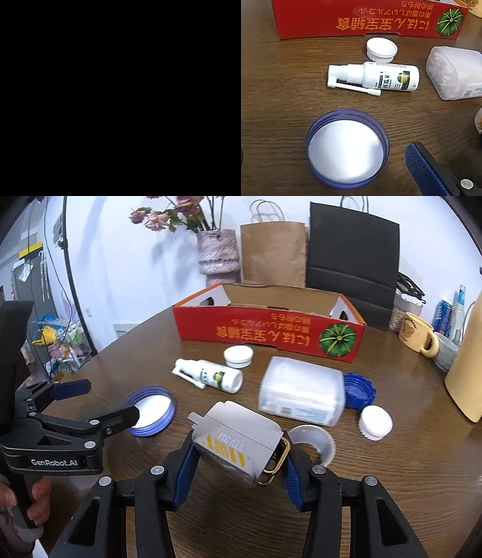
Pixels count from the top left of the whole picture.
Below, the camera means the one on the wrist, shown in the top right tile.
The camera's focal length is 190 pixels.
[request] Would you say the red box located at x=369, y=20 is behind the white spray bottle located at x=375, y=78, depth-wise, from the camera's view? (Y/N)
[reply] Y.
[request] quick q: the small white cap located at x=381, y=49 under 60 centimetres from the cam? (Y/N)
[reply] Y.
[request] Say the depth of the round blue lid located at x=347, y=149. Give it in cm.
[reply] 15.9 centimetres.
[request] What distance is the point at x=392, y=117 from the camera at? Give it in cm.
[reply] 19.1 centimetres.
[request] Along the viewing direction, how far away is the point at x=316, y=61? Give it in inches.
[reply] 9.1 inches.
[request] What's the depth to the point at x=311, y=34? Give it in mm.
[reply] 260 millimetres.
